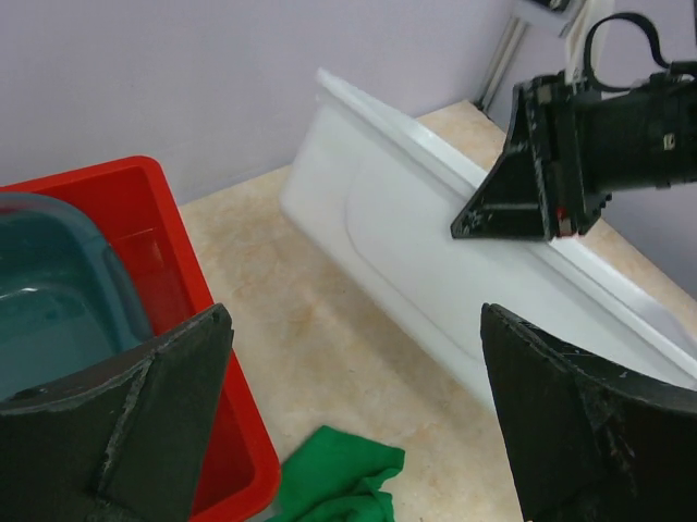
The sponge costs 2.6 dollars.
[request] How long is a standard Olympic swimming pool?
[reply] An Olympic swimming pool is 50 metres long.
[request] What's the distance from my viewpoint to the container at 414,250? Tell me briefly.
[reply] Looks like 36 cm.
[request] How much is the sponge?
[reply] The sponge costs 2.6 dollars.
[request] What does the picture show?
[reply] A black robot gripper holds a tilted white plastic container above a surface with a red bin and a green cloth on it.
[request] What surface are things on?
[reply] A beige, marbled surface
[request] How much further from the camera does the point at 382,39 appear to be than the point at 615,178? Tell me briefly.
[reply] Depth difference is 39 cm.
